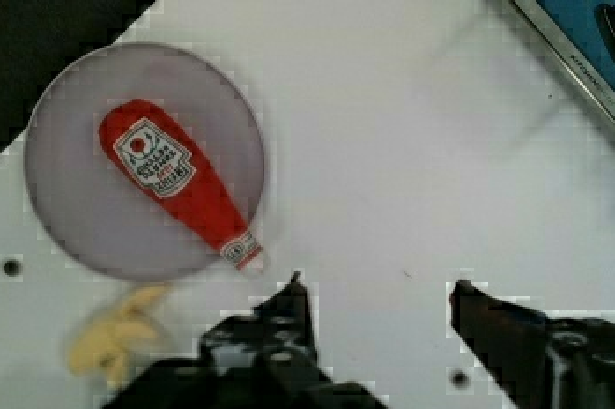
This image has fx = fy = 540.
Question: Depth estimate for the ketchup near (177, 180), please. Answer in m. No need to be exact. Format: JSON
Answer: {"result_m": 0.50}

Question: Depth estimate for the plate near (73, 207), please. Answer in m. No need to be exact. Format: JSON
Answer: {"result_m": 0.54}

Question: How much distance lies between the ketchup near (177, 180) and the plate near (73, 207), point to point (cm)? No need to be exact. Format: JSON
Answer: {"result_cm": 12}

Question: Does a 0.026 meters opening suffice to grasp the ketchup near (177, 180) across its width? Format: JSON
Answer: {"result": false}

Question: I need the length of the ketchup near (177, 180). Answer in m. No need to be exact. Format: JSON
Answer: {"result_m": 0.20}

